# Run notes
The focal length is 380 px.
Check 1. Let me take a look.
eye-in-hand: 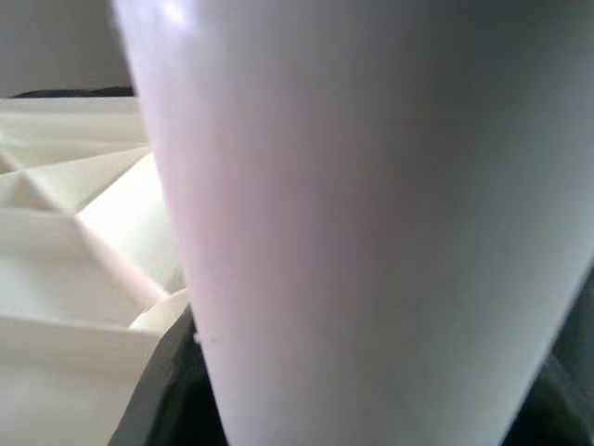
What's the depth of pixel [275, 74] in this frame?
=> Around 4.5 cm.
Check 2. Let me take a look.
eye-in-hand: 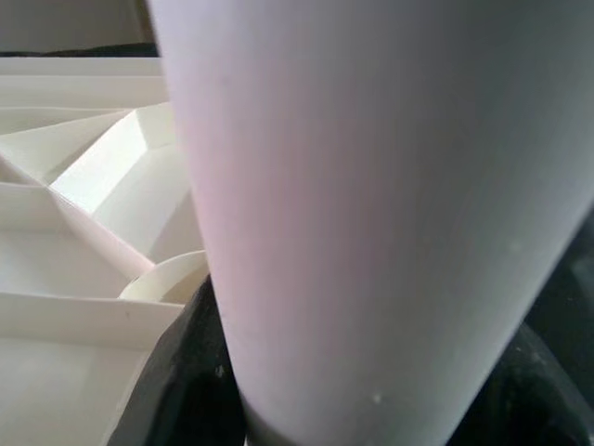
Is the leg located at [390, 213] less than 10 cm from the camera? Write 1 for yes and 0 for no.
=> 1
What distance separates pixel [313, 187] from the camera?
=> Around 4.5 cm.
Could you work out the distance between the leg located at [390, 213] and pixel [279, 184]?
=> Around 1.4 cm.
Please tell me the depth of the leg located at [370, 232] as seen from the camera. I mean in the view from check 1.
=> Around 5.0 cm.
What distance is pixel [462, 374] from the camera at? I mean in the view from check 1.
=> Around 6.1 cm.
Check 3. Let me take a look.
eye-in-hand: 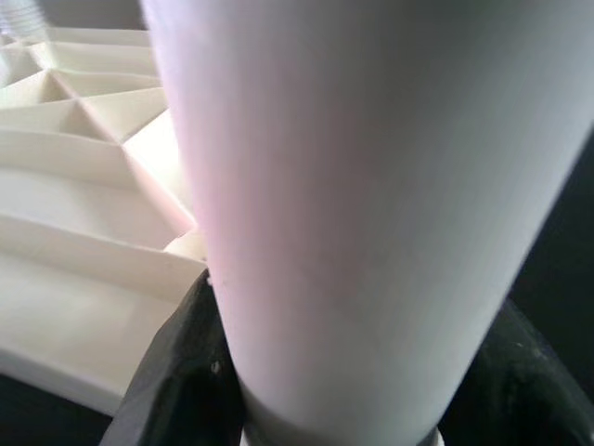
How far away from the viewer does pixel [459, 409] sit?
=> Around 6.1 cm.
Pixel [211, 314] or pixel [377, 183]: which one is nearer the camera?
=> Pixel [377, 183].
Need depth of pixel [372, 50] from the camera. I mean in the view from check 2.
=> Around 3.7 cm.
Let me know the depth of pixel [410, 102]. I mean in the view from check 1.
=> Around 4.3 cm.
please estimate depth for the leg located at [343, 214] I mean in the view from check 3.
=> Around 4.7 cm.
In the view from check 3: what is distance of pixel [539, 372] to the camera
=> Around 5.6 cm.
